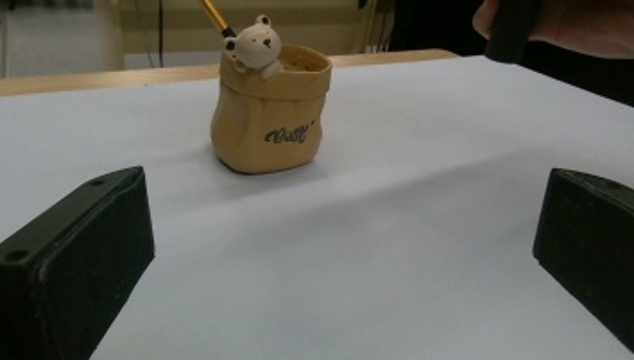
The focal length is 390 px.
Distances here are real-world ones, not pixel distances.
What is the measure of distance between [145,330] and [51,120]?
8.80 inches

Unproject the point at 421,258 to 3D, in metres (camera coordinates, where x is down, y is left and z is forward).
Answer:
(0.047, -0.062, 0.236)

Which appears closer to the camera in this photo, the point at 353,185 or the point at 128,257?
the point at 128,257

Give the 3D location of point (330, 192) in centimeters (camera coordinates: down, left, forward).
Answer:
(0.9, -0.9, 27.9)

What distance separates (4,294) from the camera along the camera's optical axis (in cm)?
5.6

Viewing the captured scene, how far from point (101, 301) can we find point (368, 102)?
38.7cm

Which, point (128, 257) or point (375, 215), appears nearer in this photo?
point (128, 257)

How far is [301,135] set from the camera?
0.911ft

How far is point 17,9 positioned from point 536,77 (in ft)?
12.056

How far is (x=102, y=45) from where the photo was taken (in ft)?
5.533

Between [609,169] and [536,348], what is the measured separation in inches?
10.65

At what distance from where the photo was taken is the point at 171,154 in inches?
11.37

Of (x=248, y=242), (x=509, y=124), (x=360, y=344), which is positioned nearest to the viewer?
(x=360, y=344)

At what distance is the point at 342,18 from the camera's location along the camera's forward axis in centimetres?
184.7

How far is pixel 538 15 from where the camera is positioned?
0.838 feet

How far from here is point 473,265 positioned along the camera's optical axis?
0.780ft

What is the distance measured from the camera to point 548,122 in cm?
45.5

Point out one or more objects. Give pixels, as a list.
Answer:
- yellow pencil [206,4]
